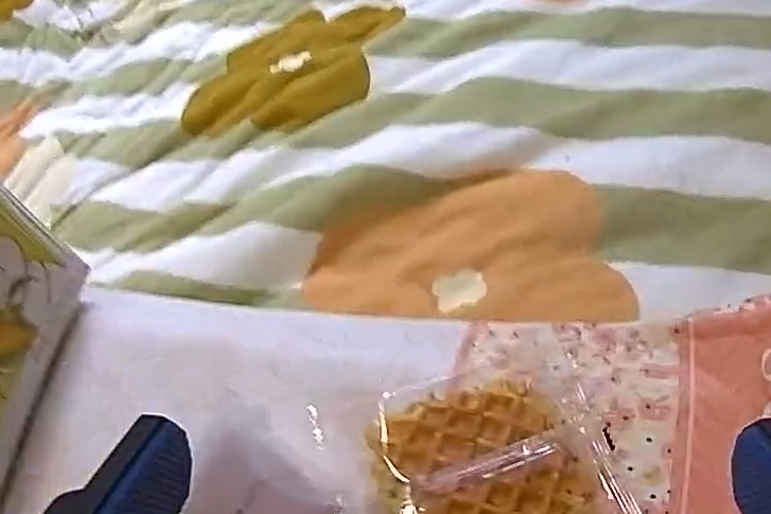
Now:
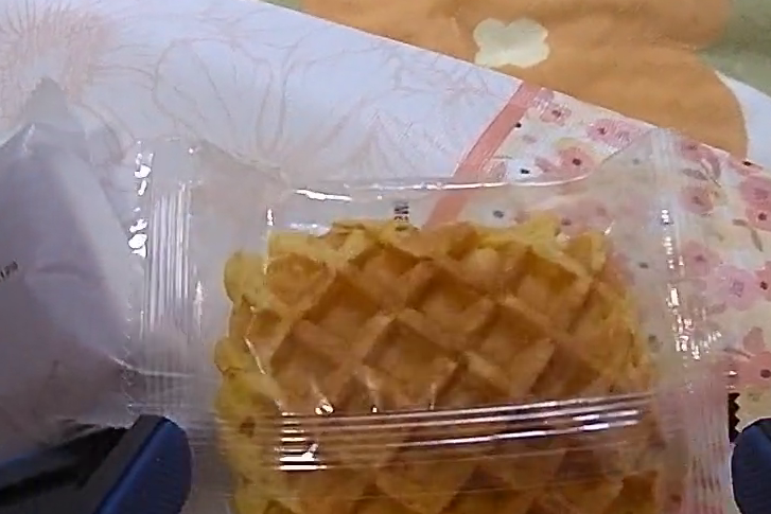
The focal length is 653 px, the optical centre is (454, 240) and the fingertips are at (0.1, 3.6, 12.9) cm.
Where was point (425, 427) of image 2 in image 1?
[467, 472]
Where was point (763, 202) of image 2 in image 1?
[606, 341]
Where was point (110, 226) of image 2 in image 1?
[289, 447]
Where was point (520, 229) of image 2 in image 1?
[485, 387]
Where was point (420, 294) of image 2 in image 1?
[451, 421]
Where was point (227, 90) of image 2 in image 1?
[320, 365]
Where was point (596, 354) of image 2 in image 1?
[532, 425]
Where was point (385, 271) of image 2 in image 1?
[434, 416]
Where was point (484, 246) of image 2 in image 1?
[472, 397]
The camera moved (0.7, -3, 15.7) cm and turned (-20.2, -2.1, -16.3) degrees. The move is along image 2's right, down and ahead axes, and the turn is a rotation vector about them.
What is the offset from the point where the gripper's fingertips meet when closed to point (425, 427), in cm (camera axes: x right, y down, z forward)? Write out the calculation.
Same point in image 1: (467, 472)
Lens distortion: too large to triangulate
Depth by eye ≈ 10.6 cm
Right of the camera = (x - centre x) × depth / focal length = (425 - 454) × 10.6 / 653 = -0.5 cm
Down from the camera = (y - centre y) × depth / focal length = (427 - 240) × 10.6 / 653 = 3.0 cm
Offset = (right, down, depth) - fingertips = (-0.5, 3.0, 10.6) - (0.1, 3.6, 12.9) = (-0.6, -0.6, -2.3) cm
If I closed now, would that point be between the fingertips? maybe
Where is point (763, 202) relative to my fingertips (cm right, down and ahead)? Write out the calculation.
Same point in image 1: (606, 341)
Lens distortion: too large to triangulate
Depth by eye ≈ 14.6 cm
Right of the camera ≈ 7.5 cm
Down from the camera ≈ -0.9 cm
Offset = (right, down, depth) - fingertips = (7.5, -0.9, 14.6) - (0.1, 3.6, 12.9) = (7.4, -4.5, 1.7) cm
If I closed now, would that point be between the fingertips? no
